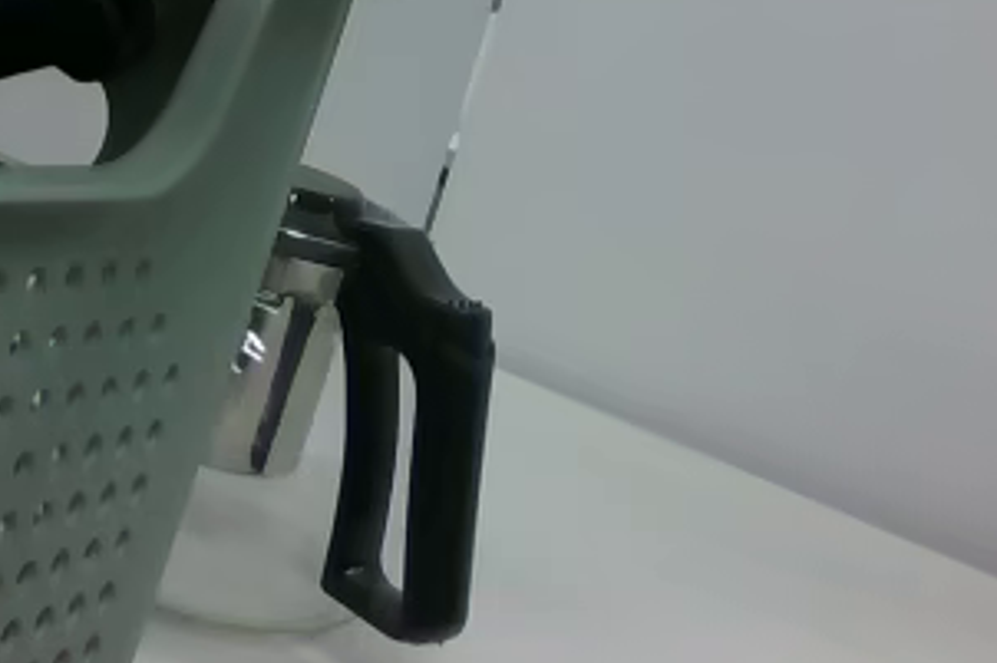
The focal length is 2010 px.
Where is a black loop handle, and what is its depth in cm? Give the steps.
Location: (404, 308)
Opposite edges: (401, 638), (420, 232)
Size in pixels = sqrt((420 - 401)^2 + (638 - 232)^2) = 406 px
True size ≈ 10.8 cm
Distance = focal length * true size / size in pixels = 2010 * 10.8 / 406 = 53.5 cm
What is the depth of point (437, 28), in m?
0.93
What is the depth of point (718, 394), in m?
0.92
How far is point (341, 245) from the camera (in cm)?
53.7
